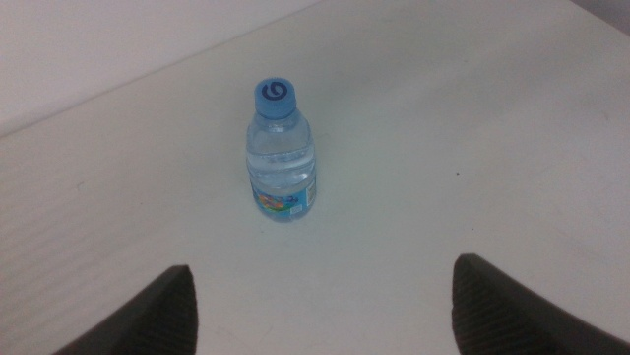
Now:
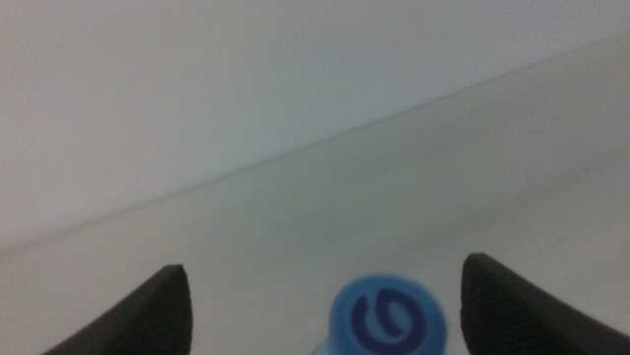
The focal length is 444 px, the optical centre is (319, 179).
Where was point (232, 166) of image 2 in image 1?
[190, 60]
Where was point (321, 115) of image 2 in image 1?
[250, 20]
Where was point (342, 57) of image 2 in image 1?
out of view
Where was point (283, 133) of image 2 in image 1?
[224, 34]
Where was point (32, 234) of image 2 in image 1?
[60, 114]
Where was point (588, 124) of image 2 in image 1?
[429, 18]
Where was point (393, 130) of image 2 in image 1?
[301, 28]
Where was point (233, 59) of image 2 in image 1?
out of view
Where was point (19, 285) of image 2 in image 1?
[64, 145]
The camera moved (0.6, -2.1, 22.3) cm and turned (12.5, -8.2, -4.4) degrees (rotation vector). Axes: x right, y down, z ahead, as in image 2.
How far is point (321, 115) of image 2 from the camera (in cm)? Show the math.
Same point in image 1: (250, 20)
Lens distortion: small
With the camera's turn undone = (250, 20) rotated by (-12.5, 8.2, 4.4) degrees = (324, 122)
Disparity in y = 122 - 115 = 7 px, too small to triangulate
Depth by eye ≈ 43.3 cm
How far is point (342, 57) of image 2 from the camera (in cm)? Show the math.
Same point in image 1: out of view, so can't triangulate
Depth by eye ≈ 39.9 cm
